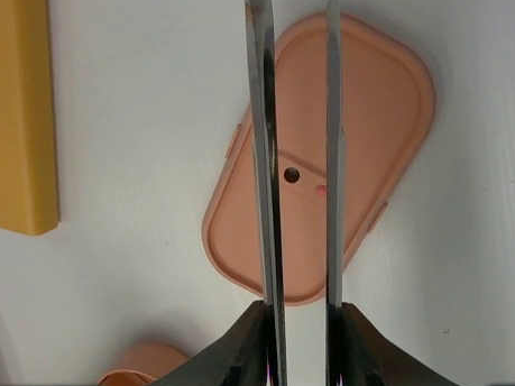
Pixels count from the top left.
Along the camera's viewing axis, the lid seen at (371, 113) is 25 cm out.
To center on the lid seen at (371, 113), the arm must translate right.
